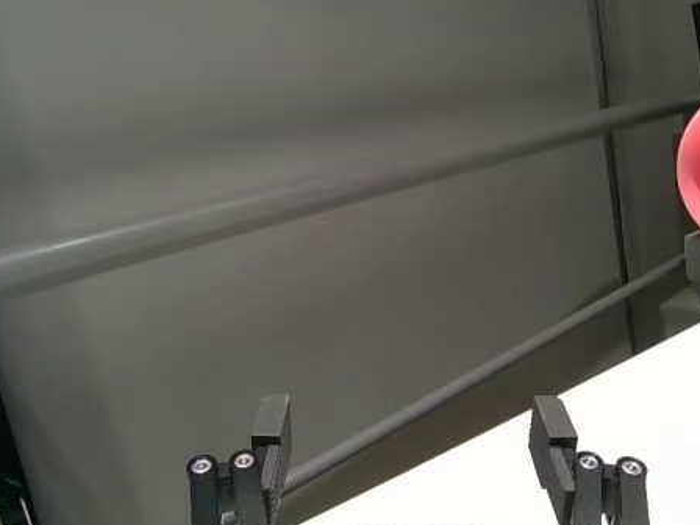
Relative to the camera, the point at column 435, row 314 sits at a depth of 1172 mm.
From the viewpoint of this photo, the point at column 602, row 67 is 1415 mm away.
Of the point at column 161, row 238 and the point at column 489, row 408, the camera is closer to the point at column 161, row 238.
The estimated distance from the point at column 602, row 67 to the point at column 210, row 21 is 968 mm.
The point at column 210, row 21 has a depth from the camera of 888 mm.
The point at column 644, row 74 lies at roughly 1519 mm from the camera.
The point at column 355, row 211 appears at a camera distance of 1048 mm.
